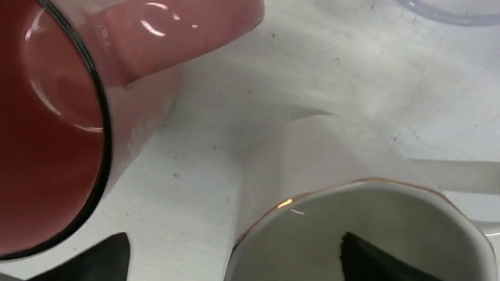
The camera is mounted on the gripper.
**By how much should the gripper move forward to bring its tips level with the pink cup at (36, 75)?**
Around 0.091 m forward.

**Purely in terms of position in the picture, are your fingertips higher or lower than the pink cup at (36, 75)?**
The fingertips are lower in the picture.

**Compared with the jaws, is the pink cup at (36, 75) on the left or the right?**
Left, I think.

